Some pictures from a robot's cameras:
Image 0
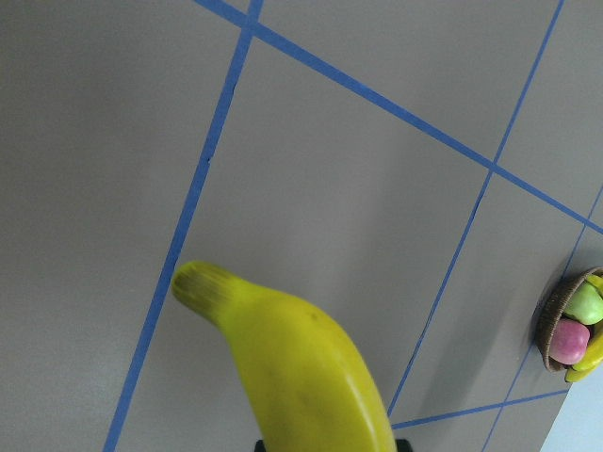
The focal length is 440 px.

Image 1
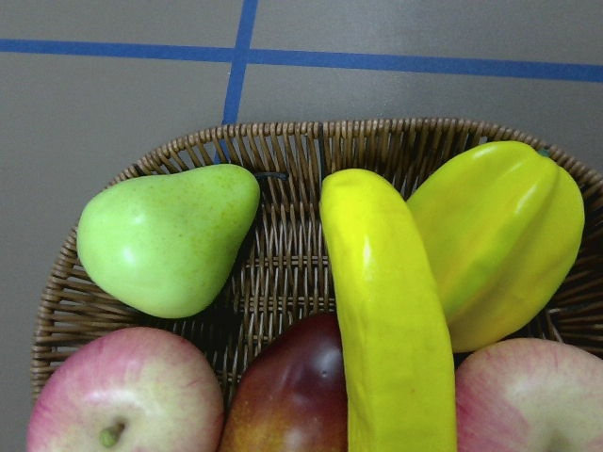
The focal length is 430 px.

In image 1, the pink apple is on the left.
